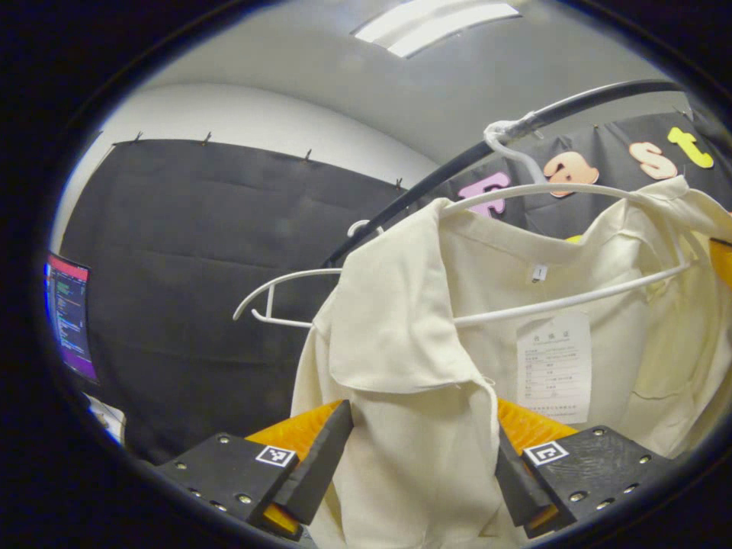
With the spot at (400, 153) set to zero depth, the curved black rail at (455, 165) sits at -156.3 centimeters.
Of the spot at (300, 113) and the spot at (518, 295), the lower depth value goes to the spot at (518, 295).
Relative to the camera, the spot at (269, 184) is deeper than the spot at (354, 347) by 90.0 centimeters.
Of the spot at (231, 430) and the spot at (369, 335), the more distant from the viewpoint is the spot at (231, 430).
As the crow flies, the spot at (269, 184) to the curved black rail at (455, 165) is 105.1 centimeters.
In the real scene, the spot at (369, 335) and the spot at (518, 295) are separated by 11.6 centimeters, point to point.
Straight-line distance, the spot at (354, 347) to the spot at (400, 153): 205.8 centimeters.
